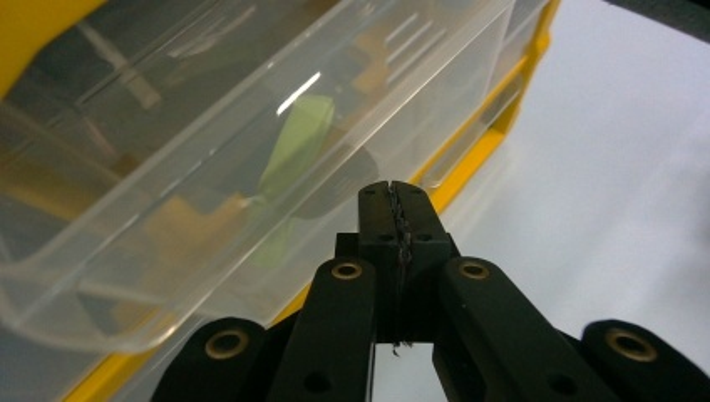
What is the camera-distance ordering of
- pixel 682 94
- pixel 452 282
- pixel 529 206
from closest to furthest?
pixel 452 282, pixel 529 206, pixel 682 94

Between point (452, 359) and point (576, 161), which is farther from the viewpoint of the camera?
point (576, 161)

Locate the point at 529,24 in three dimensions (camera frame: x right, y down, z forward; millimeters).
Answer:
(110, -111, 227)

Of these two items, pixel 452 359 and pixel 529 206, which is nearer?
pixel 452 359

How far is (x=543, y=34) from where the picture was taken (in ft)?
0.799

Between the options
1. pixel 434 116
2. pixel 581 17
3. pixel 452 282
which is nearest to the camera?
pixel 452 282

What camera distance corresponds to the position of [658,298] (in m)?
0.296

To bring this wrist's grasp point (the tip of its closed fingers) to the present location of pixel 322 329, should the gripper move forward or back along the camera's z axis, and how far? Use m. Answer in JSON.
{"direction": "back", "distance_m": 0.054}

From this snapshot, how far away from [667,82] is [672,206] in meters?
0.140

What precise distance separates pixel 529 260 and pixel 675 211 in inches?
5.42

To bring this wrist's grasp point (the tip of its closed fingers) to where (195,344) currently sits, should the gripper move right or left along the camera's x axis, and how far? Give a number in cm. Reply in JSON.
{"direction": "left", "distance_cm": 3.5}

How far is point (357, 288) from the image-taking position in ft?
0.230

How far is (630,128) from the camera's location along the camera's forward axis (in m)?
0.357

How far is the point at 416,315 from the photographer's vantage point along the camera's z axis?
0.275ft

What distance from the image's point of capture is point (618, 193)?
1.093 feet

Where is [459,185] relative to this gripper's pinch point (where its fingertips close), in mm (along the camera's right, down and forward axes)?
(85, -22, 217)

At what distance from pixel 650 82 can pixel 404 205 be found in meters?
0.416

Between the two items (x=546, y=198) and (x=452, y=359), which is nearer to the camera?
(x=452, y=359)

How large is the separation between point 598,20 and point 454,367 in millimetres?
487

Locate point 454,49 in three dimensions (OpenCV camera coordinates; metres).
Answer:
(0.047, -0.071, 0.170)

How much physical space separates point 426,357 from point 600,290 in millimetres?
157

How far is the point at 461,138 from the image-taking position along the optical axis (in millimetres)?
252

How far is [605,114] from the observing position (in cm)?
36.5

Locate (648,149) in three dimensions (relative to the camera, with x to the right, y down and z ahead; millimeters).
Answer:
(281, -49, 346)

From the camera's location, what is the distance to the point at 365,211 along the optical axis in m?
0.099

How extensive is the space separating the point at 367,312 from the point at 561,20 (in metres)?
0.482

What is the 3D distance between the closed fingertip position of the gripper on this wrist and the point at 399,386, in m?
0.232
